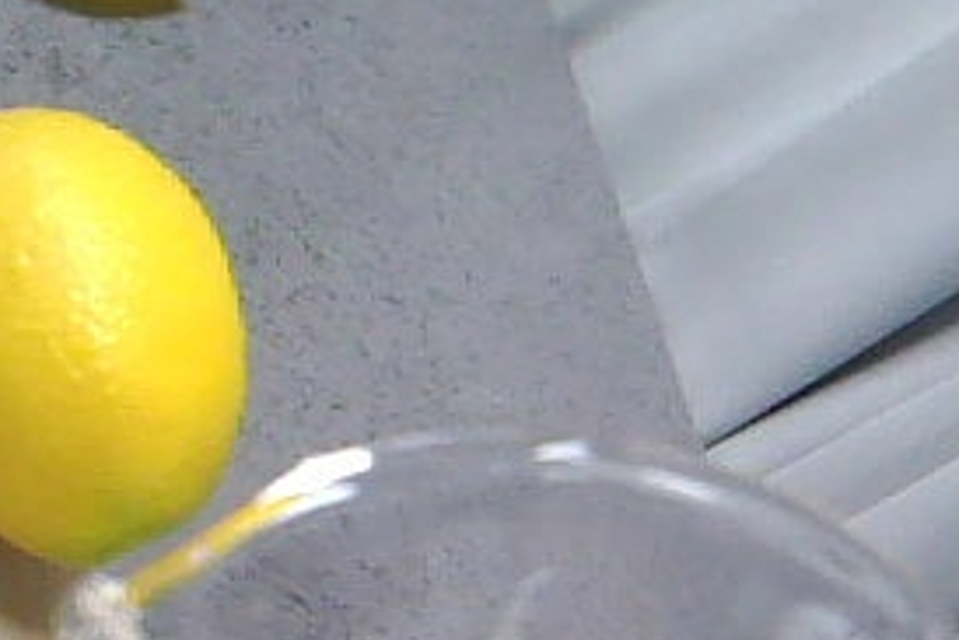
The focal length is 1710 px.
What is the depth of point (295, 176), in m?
0.512
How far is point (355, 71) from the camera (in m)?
0.572
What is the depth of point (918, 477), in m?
0.610
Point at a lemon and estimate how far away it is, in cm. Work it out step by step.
Position in the image: (50, 295)
Endpoints: (1, 115), (117, 551)
Size in pixels = √((117 - 1)² + (551 - 115)²) = 451 px
Physical size ≈ 8.0 cm
Depth = focal length · physical size / size in pixels = 1710 · 8.0 / 451 = 30.3 cm
